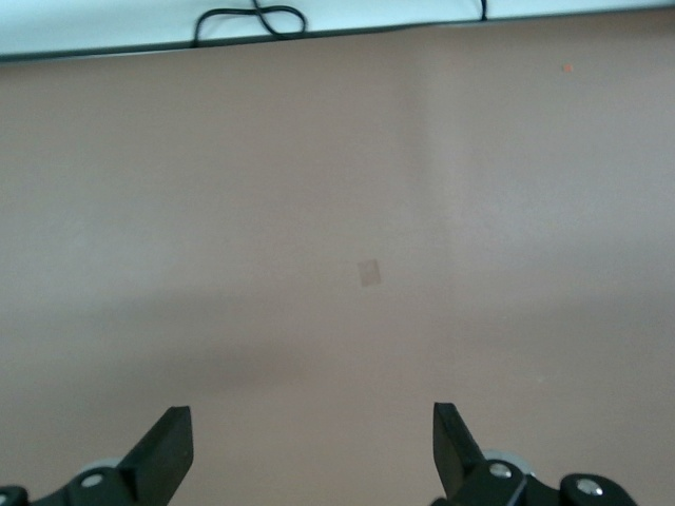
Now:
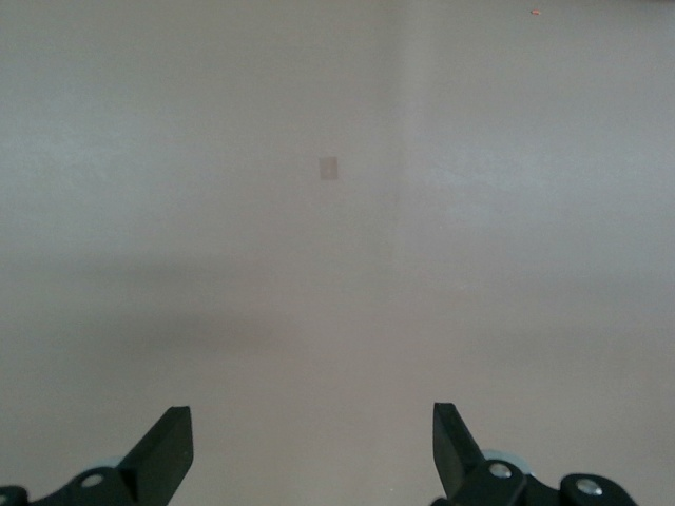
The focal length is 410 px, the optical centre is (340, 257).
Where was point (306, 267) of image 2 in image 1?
[359, 384]
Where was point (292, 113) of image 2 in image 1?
[320, 219]
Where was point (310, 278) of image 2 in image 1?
[366, 397]
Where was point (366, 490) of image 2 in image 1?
out of view
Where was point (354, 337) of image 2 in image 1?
[426, 455]
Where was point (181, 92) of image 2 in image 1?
[197, 216]
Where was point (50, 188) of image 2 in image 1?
[67, 341]
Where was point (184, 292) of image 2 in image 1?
[227, 434]
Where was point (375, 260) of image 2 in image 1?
[436, 365]
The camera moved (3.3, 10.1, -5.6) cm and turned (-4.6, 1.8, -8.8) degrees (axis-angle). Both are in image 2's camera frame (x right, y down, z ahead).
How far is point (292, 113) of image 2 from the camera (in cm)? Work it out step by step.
Same point in image 1: (320, 219)
Lens distortion: small
Without the rotation = (320, 219) rotated by (4.6, -1.8, 8.8) degrees = (315, 182)
Parallax in y = 182 - 113 = 69 px
Pixels from centre = 182 - 257 = -75 px
Depth = (focal length * move down - pixels from centre * move ahead) / parallax = (410 * 10.1 - (-75) * (-5.6)) / 69 = (4141 - 420) / 69 = 3721 / 69 = 53.9 cm
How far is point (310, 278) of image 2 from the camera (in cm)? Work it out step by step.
Same point in image 1: (366, 397)
Lens distortion: small
Without the rotation = (366, 397) rotated by (4.6, -1.8, 8.8) degrees = (334, 362)
Parallax in y = 362 - 278 = 84 px
Pixels from centre = 362 - 257 = 105 px
Depth = (focal length * move down - pixels from centre * move ahead) / parallax = (410 * 10.1 - 105 * (-5.6)) / 84 = (4141 - (-588)) / 84 = 4729 / 84 = 56.3 cm
